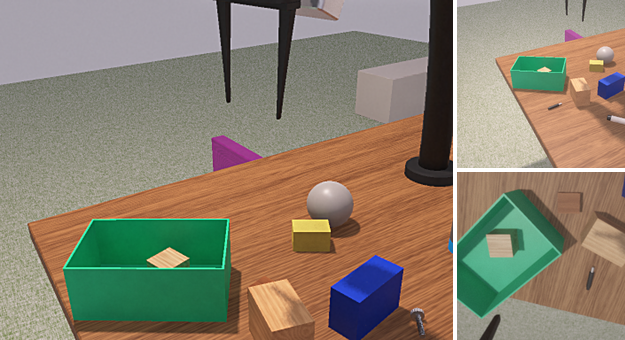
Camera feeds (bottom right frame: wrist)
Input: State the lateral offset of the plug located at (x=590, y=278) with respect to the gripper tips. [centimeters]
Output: Right by 4.5 cm
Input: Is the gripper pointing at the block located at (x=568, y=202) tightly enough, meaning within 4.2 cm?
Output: Yes
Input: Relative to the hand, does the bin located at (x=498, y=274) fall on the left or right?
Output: Left
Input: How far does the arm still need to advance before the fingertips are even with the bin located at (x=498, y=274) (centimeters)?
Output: 24.0 cm
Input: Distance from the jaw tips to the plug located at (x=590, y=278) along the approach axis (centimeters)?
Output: 22.6 cm
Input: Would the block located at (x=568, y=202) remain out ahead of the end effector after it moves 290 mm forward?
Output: No
